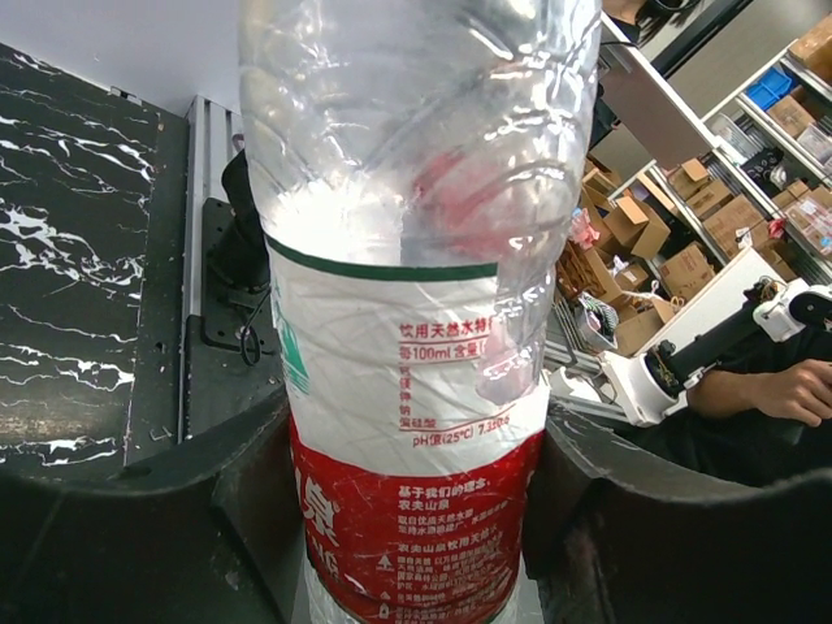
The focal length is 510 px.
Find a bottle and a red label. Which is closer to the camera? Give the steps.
Bottle: pixel (417, 129), depth ~ 6.7 cm
Red label: pixel (406, 549), depth ~ 9.0 cm
Depths: 6.7 < 9.0
Answer: bottle
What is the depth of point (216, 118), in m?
0.690
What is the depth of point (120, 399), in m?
0.386
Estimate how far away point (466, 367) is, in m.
0.079
